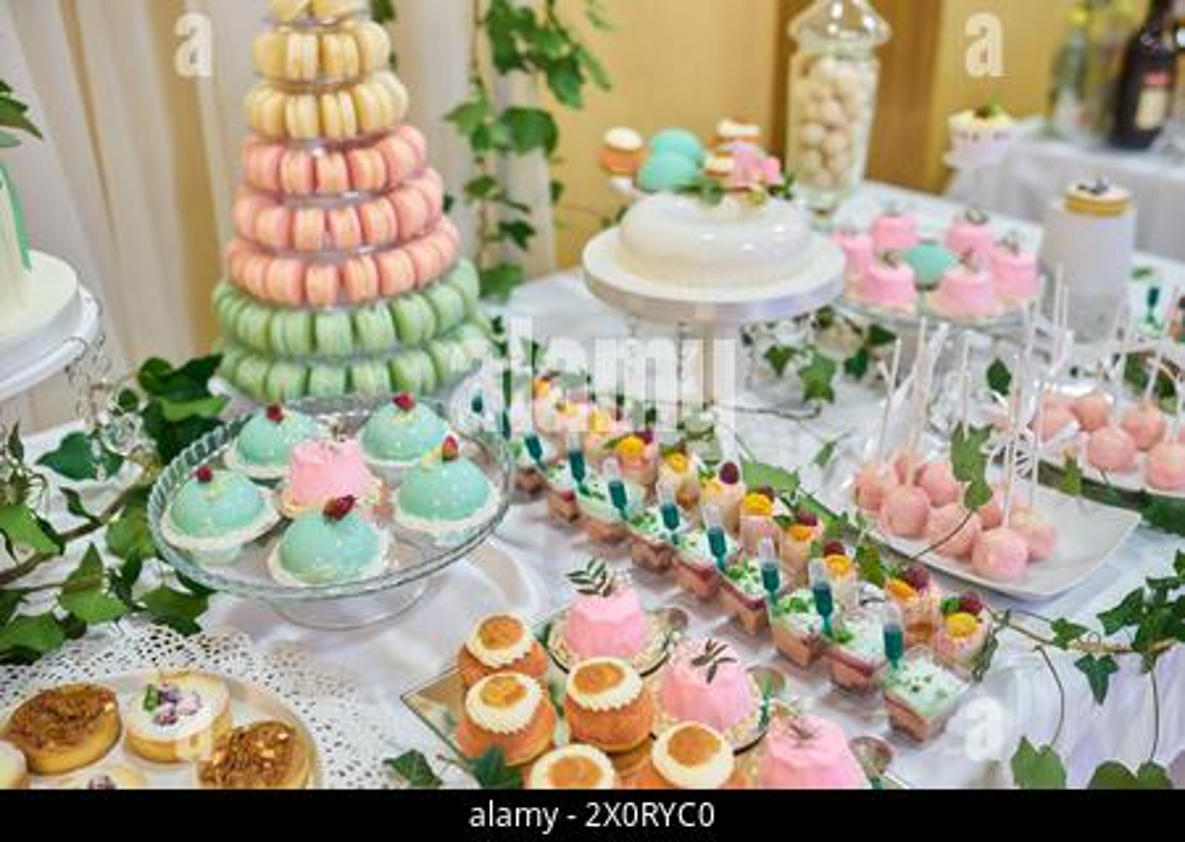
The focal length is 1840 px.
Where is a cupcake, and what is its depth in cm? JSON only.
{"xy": [330, 548], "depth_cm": 144.6}
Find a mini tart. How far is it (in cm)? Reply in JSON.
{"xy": [259, 759], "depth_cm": 133.1}
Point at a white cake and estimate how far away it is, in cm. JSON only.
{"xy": [714, 240], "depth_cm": 171.1}
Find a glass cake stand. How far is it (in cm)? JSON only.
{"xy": [354, 593], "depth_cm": 143.0}
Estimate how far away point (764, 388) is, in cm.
192.3
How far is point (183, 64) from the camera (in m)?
2.018
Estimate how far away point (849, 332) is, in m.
2.032
